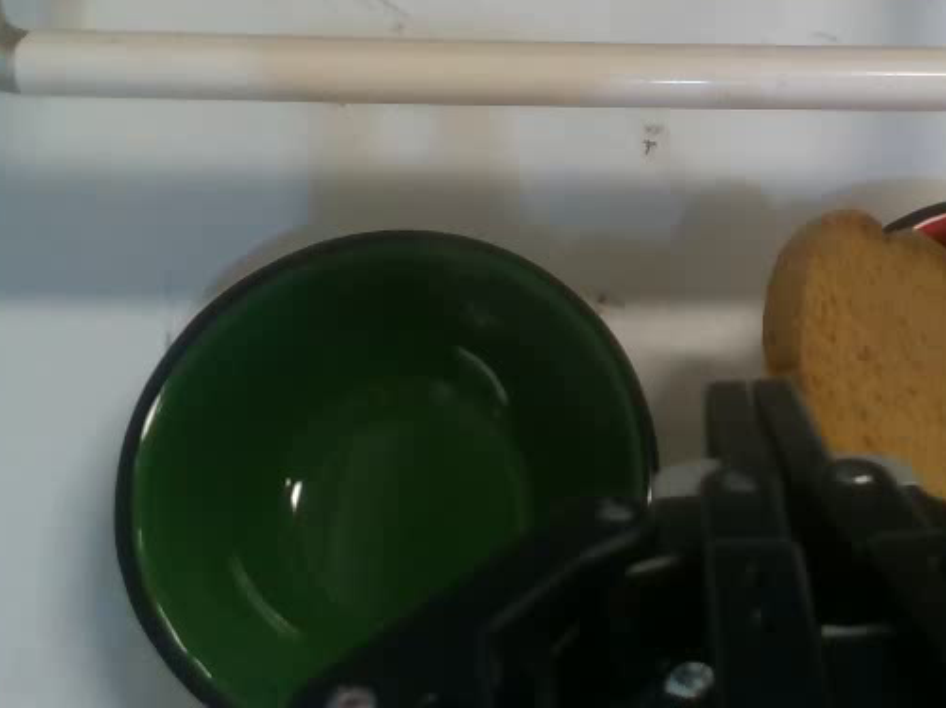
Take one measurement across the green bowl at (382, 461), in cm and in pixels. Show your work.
True size ≈ 15.6 cm
Edge pixels: (123, 575), (586, 304)
Size in pixels = √((586 - 123)² + (575 - 304)²) = 536 px
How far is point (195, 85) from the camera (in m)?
0.32
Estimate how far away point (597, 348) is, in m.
0.36
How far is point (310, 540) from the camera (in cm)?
37.6
